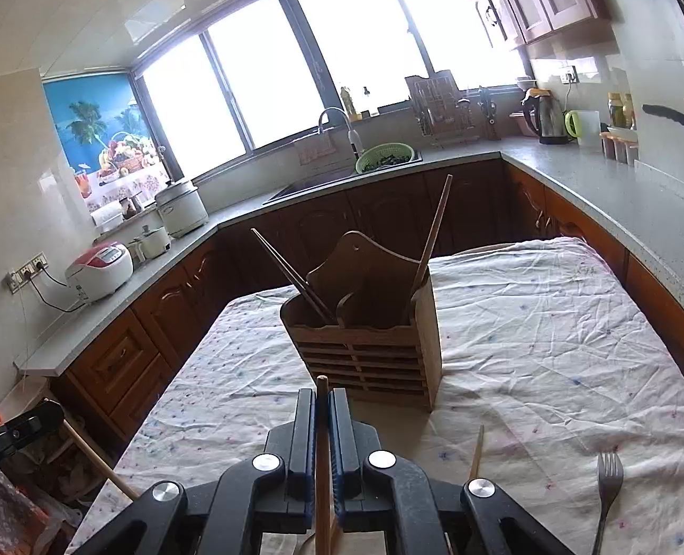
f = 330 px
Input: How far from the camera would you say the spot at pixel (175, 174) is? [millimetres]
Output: 2260
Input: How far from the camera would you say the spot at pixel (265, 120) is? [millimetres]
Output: 2046
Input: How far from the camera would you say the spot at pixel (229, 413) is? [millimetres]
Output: 408
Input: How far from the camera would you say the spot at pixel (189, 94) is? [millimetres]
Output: 1980
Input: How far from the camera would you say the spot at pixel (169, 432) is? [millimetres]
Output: 399
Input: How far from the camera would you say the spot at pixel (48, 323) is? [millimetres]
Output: 1049
